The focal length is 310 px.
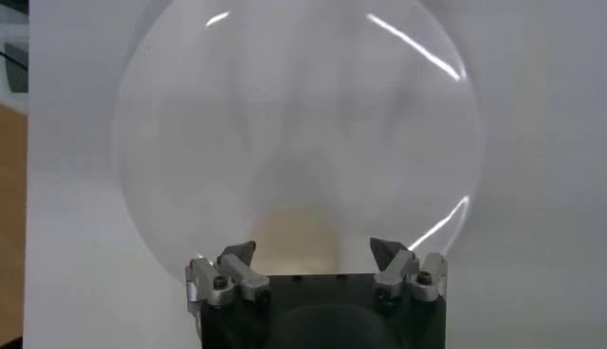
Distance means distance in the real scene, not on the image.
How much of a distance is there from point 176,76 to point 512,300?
0.381 meters

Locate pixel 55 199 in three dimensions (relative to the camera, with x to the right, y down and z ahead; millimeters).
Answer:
(-232, 18, 287)

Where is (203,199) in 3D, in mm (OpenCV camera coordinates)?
(-93, 18, 286)

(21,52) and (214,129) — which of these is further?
(21,52)

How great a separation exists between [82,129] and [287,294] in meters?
0.262

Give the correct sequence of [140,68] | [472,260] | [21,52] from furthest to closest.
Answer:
1. [21,52]
2. [472,260]
3. [140,68]

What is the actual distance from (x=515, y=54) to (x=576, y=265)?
216 millimetres

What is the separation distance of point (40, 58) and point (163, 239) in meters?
0.204

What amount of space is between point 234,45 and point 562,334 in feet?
1.380

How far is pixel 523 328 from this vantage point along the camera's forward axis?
0.304 meters

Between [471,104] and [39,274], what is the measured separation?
1.400 feet

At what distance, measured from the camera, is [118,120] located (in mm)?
264

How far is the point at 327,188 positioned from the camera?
11.50 inches

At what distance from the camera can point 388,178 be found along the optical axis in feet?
0.963

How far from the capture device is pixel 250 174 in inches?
11.36

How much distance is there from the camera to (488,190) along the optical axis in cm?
30.1

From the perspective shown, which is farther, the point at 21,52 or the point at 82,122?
the point at 21,52

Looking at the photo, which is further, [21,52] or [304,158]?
[21,52]

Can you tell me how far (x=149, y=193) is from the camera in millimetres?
278

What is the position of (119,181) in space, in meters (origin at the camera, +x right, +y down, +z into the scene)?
(-0.174, 0.001, 0.289)

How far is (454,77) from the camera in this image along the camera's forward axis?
28.0 cm

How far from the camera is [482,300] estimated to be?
0.988 feet

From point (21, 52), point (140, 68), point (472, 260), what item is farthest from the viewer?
point (21, 52)
